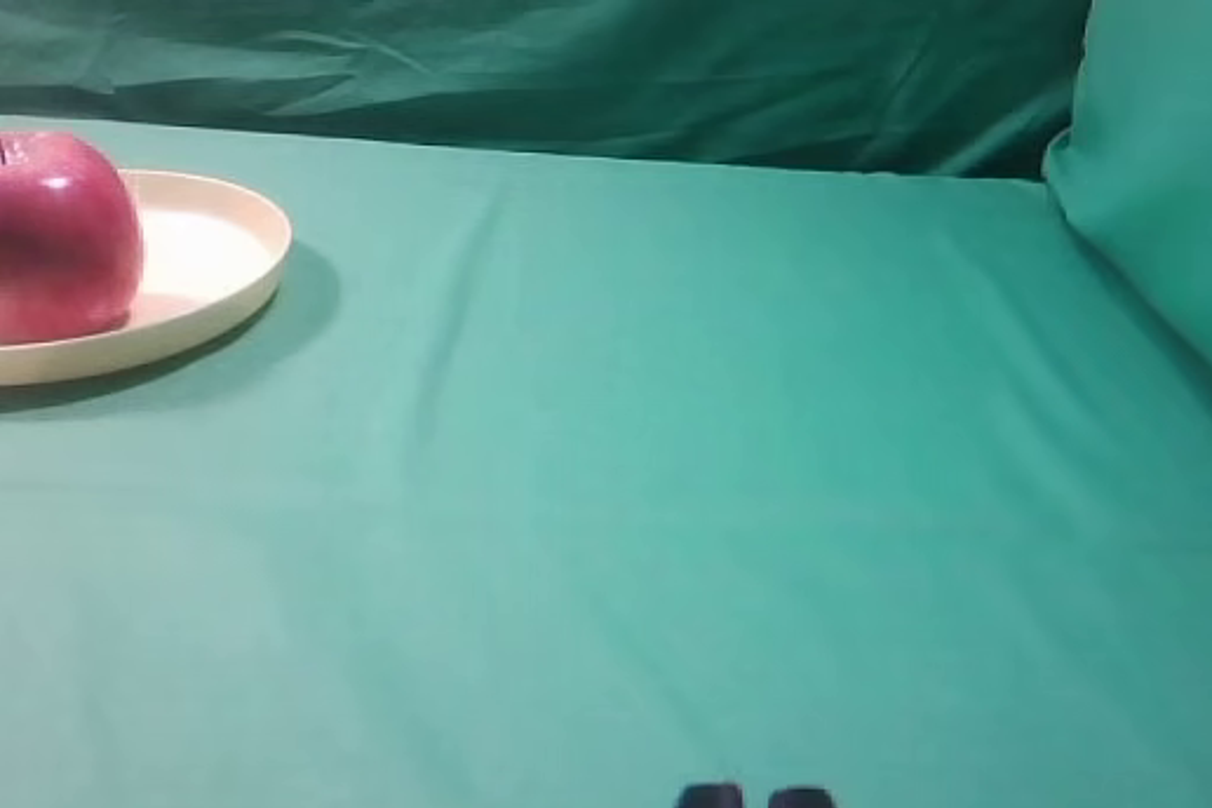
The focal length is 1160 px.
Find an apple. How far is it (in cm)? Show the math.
Location: (69, 217)
Edges: (70, 135), (70, 337)
Span in the image = 337 - 135 = 202 px
Real span ~ 7.6 cm
Distance from the camera = focal length * real span / span in the image = 1160 * 7.6 / 202 = 43.6 cm
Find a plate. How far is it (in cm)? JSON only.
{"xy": [219, 240], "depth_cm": 52.9}
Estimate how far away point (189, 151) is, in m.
0.632
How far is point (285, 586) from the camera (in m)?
0.347
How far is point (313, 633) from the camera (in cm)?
33.2
